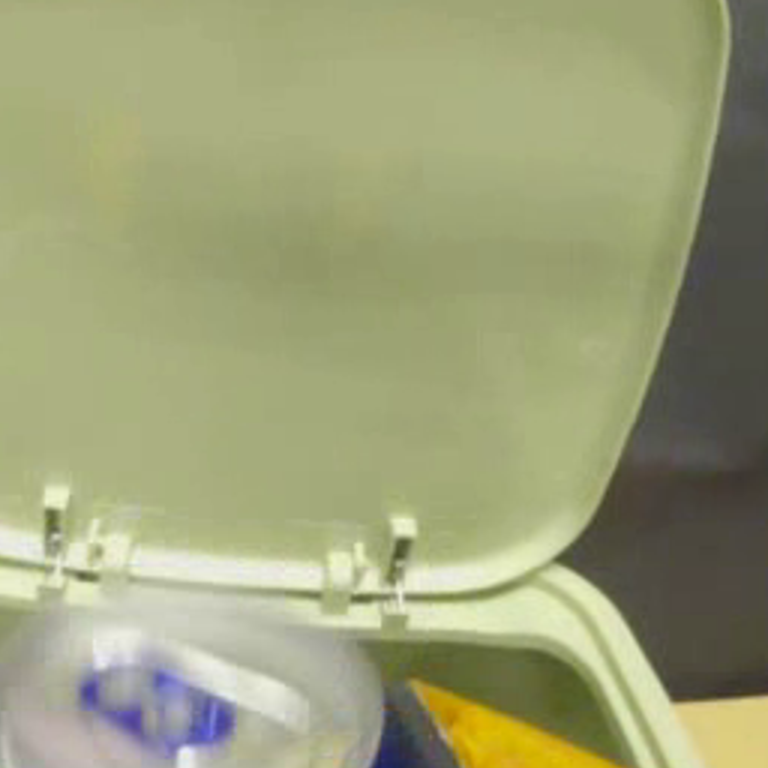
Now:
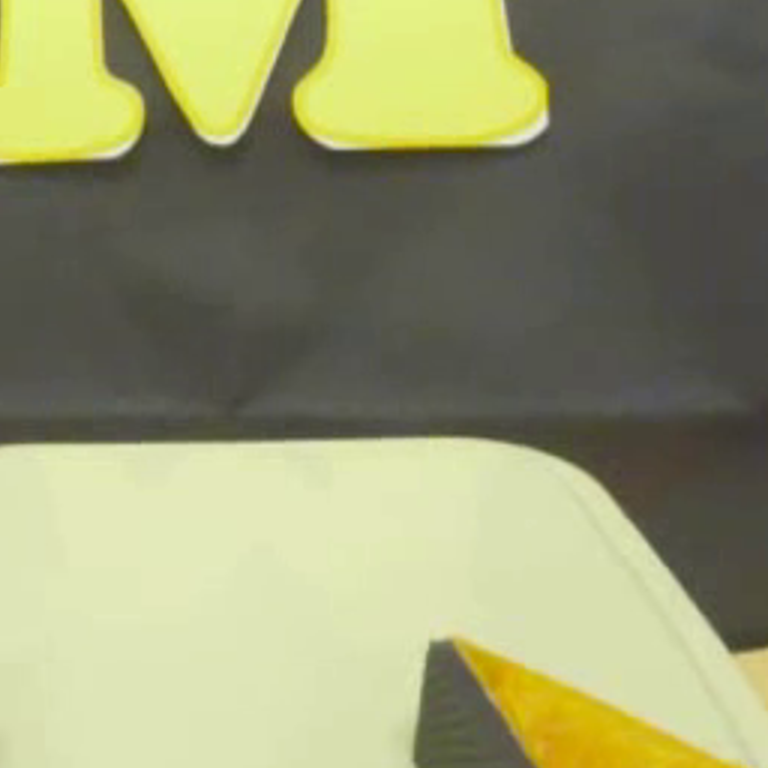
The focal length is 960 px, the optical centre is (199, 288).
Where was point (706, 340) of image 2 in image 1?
[697, 394]
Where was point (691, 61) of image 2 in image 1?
[733, 107]
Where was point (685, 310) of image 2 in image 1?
[682, 361]
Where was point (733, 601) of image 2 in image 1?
[684, 651]
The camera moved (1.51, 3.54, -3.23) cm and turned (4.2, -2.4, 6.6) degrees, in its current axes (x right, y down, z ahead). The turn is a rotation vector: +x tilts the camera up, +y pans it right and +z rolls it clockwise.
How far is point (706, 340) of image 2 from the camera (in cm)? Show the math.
Same point in image 1: (697, 394)
Lens distortion: too large to triangulate
Depth by eye ≈ 50.7 cm
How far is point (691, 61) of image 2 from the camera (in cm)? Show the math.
Same point in image 1: (733, 107)
Lens distortion: too large to triangulate
Depth by eye ≈ 48.1 cm
